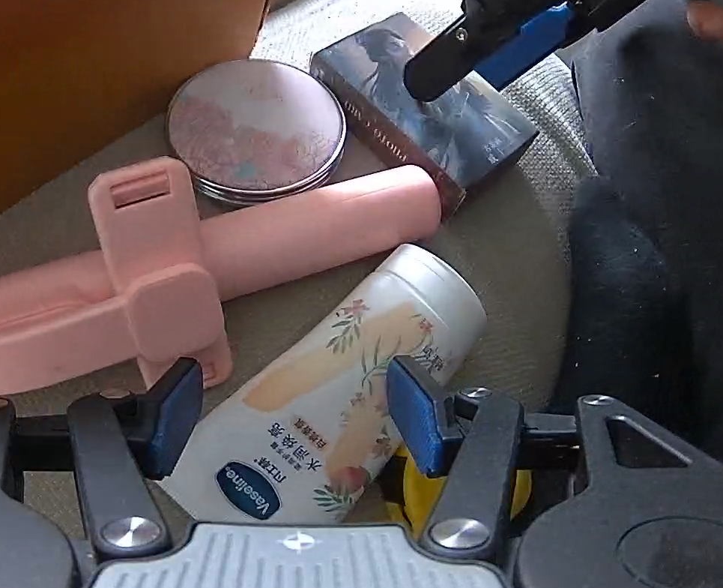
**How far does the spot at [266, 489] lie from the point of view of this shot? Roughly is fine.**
about 0.16 meters

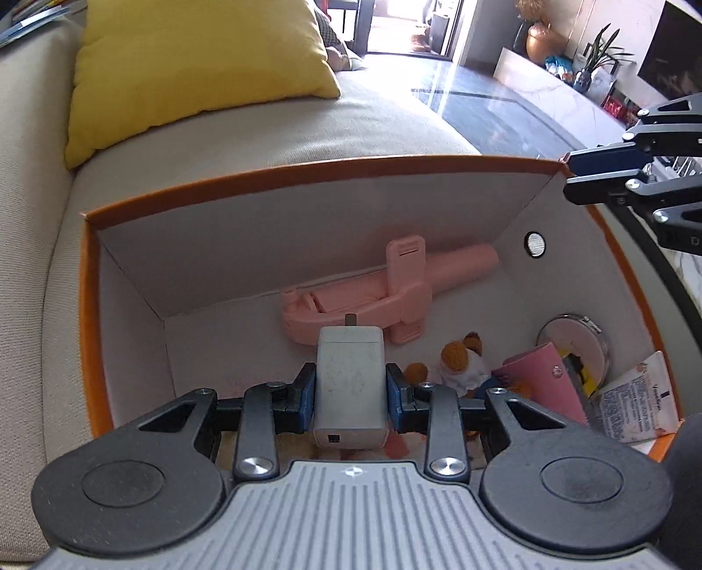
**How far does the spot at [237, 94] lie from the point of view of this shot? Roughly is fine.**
about 0.39 meters

